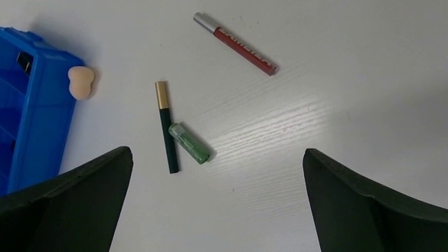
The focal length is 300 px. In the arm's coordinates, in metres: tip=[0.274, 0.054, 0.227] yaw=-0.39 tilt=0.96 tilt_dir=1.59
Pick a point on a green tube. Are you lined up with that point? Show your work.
Green tube: at (200, 152)
Spot straight below the gripper: (321, 129)
Gap right in the image ≈ -0.152 m
Gap up in the image ≈ -0.033 m
Image right, in the arm's axes = (cos(yaw), sin(yaw)) = (cos(-0.39), sin(-0.39)) = (0.925, -0.380)
Image up, in the arm's axes = (-sin(yaw), cos(yaw)) = (0.380, 0.925)
Move = gap right × image right + gap up × image up = -0.152 × (0.925, -0.380) + (-0.033) × (0.380, 0.925) = (-0.153, 0.027) m
Goal = tip + move = (0.274, 0.054) + (-0.153, 0.027) = (0.121, 0.081) m
Distance to move = √((-0.153)² + 0.027²) = 0.155 m
Lined up (within 0.02 m)? 0.155 ≥ 0.02, so no
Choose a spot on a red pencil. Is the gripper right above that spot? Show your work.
Red pencil: at (201, 18)
Spot straight below the gripper: (321, 129)
Gap right in the image ≈ -0.147 m
Gap up in the image ≈ 0.140 m
Image right, in the arm's axes = (cos(yaw), sin(yaw)) = (cos(-0.39), sin(-0.39)) = (0.925, -0.380)
Image up, in the arm's axes = (-sin(yaw), cos(yaw)) = (0.380, 0.925)
Move = gap right × image right + gap up × image up = -0.147 × (0.925, -0.380) + 0.140 × (0.380, 0.925) = (-0.083, 0.185) m
Goal = tip + move = (0.274, 0.054) + (-0.083, 0.185) = (0.191, 0.239) m
Distance to move = √((-0.083)² + 0.185²) = 0.203 m
Lined up (within 0.02 m)? 0.203 ≥ 0.02, so no
